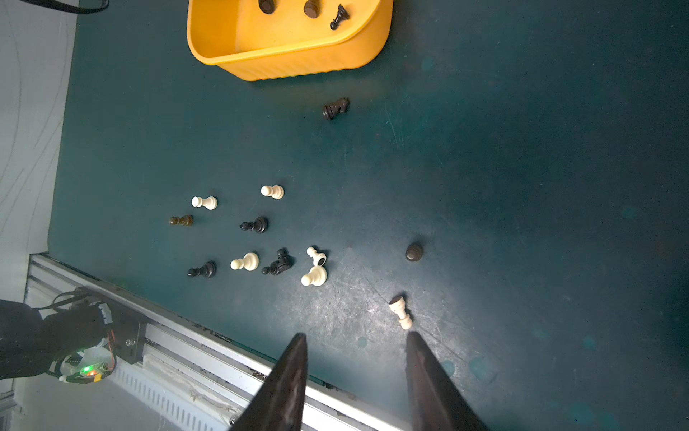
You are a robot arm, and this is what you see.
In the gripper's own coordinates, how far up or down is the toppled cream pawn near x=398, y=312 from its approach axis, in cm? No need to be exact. Move 10 cm down.
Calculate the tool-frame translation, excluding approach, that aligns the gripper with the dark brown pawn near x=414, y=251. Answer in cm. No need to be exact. It's 6 cm to the right and 5 cm down in the gripper's frame.
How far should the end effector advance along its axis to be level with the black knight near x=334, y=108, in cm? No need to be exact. Approximately 24 cm.
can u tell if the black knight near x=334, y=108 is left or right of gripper Going by the photo, left.
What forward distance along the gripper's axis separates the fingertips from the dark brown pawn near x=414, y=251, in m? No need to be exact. 0.13 m along the approach axis.
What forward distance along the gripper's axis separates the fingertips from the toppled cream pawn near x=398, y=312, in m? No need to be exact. About 0.11 m.
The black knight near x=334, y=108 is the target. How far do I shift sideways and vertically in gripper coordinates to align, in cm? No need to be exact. The in-plane displacement from the gripper axis to the black knight near x=334, y=108 amounts to 2 cm to the left and 6 cm up.
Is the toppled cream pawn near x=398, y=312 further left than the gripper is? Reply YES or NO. NO.
